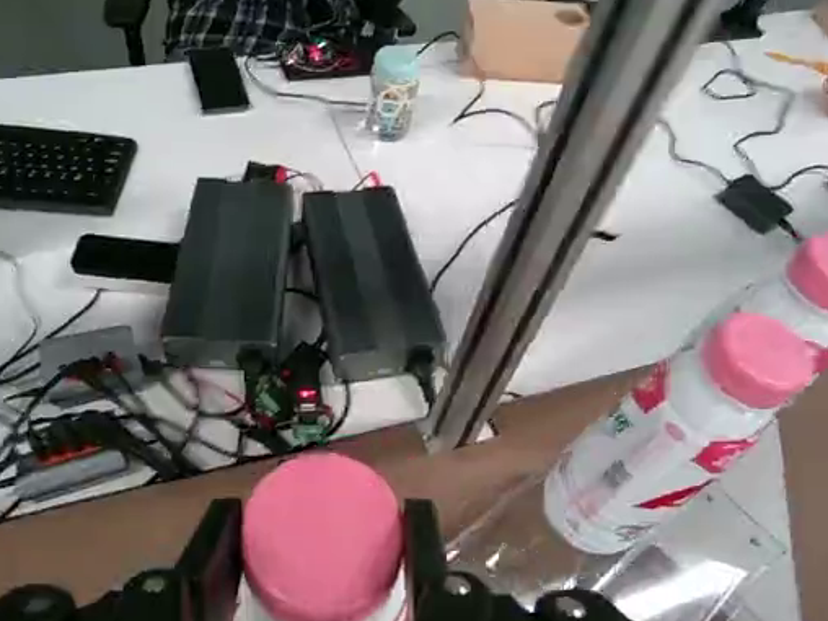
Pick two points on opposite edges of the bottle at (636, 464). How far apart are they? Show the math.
Real size ≈ 7.0 cm
Opposite edges: (599, 421), (676, 511)
Apparent size = √((676 − 599)² + (511 − 421)²) = 118 px
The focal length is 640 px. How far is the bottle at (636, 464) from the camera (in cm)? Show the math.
Depth = focal length × real size ÷ apparent size = 640 × 7.0 ÷ 118 = 38.0 cm
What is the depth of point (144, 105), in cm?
95.0
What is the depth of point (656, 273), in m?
0.836
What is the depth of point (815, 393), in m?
0.727
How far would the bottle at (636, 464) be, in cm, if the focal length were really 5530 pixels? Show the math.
Depth = focal length × real size ÷ apparent size = 5530 × 7.0 ÷ 118 = 328.1 cm
